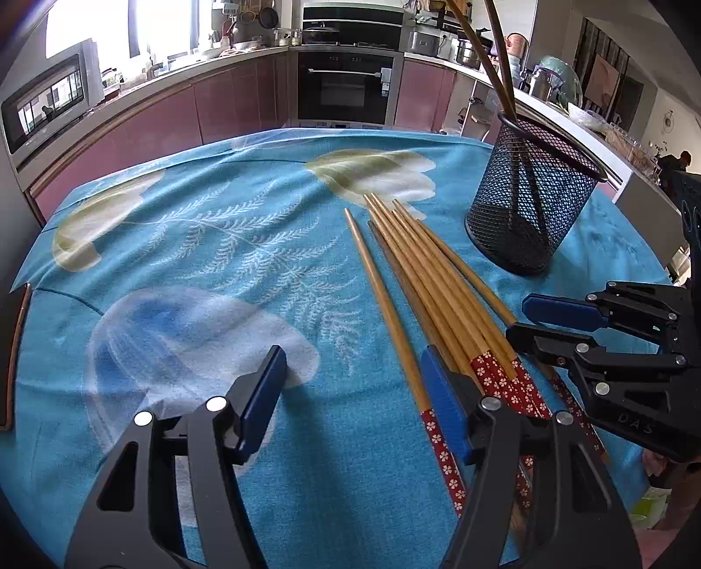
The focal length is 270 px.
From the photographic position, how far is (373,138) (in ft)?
0.919

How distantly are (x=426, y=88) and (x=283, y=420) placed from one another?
2402 mm

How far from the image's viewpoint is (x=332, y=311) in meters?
0.147

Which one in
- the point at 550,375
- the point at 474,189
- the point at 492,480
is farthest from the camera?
the point at 474,189

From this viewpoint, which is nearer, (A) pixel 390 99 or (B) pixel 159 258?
(B) pixel 159 258

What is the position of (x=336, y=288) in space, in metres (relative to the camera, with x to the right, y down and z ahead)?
(-0.009, 0.003, 0.157)

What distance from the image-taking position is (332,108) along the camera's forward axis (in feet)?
6.455

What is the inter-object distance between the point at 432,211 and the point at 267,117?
187.2cm

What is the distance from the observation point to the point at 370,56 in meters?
1.558

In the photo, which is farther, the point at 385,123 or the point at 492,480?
the point at 385,123

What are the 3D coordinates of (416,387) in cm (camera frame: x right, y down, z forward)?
(3.1, 5.0, 12.2)

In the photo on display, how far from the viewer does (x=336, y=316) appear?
14.5cm

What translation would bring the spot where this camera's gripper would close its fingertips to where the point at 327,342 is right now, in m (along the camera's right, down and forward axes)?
(-0.013, -0.004, 0.005)

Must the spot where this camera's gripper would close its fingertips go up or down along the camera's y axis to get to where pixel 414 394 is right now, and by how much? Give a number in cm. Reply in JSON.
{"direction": "down", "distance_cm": 1.9}

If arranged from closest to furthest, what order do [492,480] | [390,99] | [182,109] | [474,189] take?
[492,480] < [474,189] < [182,109] < [390,99]

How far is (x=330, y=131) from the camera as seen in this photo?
0.919 feet

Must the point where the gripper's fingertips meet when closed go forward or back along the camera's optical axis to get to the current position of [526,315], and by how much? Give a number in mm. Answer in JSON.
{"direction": "forward", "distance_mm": 20}

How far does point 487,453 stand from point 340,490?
0.070 metres

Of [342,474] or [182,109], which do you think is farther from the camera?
[182,109]

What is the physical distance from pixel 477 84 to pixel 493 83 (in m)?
1.607

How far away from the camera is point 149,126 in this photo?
528 mm

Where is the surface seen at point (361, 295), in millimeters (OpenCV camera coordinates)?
(5, 7, 155)

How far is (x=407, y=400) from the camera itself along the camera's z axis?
0.119 meters

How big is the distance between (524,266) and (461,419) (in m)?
0.152

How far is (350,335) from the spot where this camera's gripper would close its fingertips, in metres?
0.011

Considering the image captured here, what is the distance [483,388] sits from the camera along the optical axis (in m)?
0.118

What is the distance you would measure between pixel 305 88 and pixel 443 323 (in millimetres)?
2382
